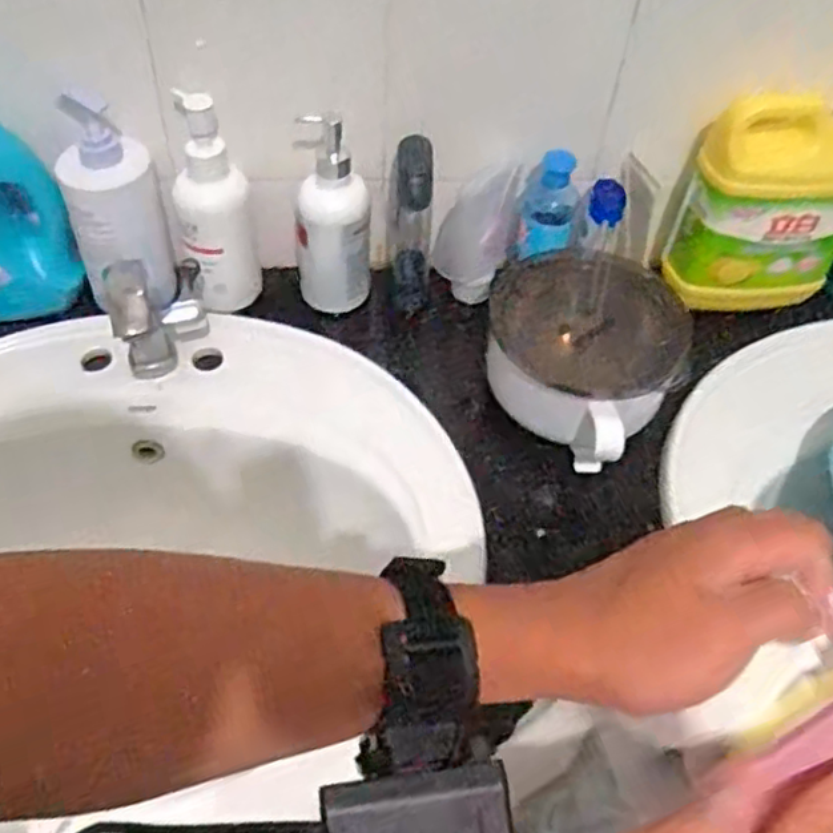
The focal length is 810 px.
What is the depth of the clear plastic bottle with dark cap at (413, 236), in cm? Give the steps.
Edges: (414, 133), (405, 316)
Physical size ≈ 16.9 cm
Size in the image = √((414 - 405)² + (316 - 133)²) = 183 px
Distance from the camera = focal length · physical size / size in the image = 810 · 16.9 / 183 = 74.8 cm
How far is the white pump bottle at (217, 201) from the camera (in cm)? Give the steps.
Edges: (197, 93), (227, 313)
Physical size ≈ 19.9 cm
Size in the image = √((227 - 197)² + (313 - 93)²) = 222 px
Distance from the camera = focal length · physical size / size in the image = 810 · 19.9 / 222 = 72.6 cm
